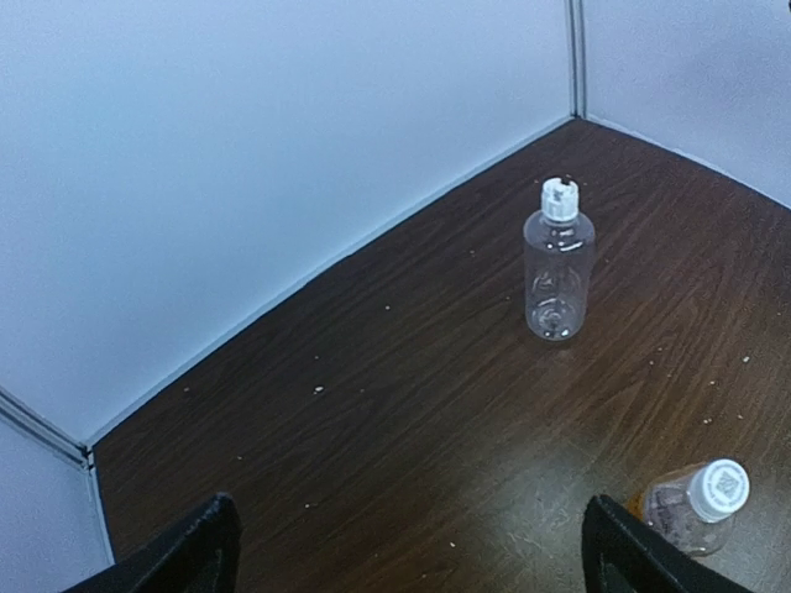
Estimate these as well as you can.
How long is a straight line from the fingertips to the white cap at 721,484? 173 millimetres
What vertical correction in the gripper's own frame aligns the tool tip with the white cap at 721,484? 58 millimetres down
